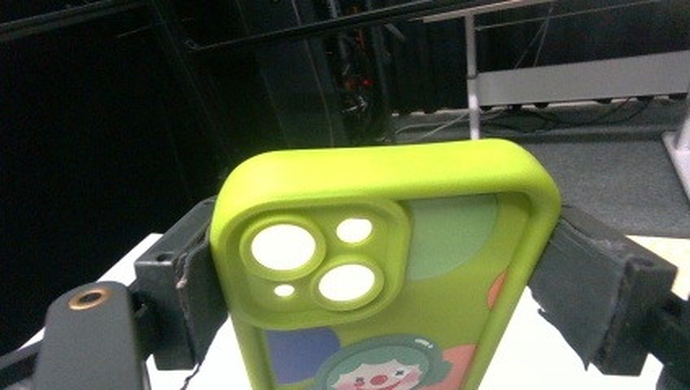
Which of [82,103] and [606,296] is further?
[82,103]

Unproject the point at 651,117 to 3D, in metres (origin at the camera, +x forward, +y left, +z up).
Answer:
(1.597, -1.399, 0.347)

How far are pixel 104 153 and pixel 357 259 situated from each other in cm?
130.0

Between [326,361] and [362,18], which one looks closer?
[326,361]

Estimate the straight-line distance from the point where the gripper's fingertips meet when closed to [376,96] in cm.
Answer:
193.0

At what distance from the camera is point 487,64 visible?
5.582ft

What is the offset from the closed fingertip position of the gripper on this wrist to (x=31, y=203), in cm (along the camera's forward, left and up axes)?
(81.6, 83.5, -2.0)

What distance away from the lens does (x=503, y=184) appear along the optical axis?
2.72 inches

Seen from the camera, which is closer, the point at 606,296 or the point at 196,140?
the point at 606,296

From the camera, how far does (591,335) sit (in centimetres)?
7.2

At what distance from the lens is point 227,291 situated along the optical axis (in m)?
0.077

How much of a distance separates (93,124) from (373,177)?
130.1cm

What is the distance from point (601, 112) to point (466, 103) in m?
0.660

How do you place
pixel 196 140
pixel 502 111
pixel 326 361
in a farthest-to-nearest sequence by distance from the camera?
pixel 502 111
pixel 196 140
pixel 326 361

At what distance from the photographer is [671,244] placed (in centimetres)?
36.3

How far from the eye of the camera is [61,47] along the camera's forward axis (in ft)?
3.289

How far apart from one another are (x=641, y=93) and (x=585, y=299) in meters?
1.692

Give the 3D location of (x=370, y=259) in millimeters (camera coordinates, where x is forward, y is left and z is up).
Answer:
(76, -6, -14)

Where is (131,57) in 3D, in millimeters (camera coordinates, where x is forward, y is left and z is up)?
(1204, 731, 468)

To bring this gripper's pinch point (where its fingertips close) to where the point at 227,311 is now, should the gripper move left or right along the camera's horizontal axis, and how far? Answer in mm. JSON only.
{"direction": "left", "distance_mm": 36}

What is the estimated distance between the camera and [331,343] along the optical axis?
0.089 meters

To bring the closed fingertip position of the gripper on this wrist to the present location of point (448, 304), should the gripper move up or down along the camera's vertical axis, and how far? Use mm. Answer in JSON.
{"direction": "down", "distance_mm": 21}

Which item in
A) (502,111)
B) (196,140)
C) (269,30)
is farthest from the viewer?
(502,111)

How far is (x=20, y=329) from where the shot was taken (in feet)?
2.982

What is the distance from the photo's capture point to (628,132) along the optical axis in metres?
1.556

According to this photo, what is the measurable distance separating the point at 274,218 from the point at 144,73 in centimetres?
144.1

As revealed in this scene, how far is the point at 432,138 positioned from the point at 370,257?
1937 millimetres
